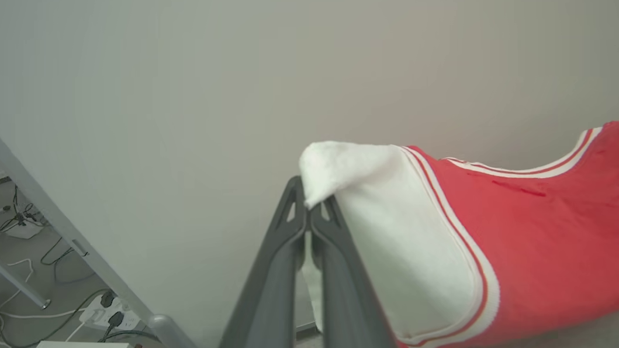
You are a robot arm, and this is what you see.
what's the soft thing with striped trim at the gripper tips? It's a piece of fabric that looks like a garment.
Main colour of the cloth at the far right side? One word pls Red
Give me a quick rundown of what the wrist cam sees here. A dark two-fingered gripper is at the pale end of a piece of fabric, which stretches off to the right against a plain grey surface. Cables and white power strips or boxes are visible in the lower left, past the edge of the grey surface.
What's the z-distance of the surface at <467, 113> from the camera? Approximately 0.398 m.
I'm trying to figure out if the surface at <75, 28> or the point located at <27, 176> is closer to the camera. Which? The surface at <75, 28>.
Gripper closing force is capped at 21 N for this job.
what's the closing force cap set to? The closing force is capped at 21 N.
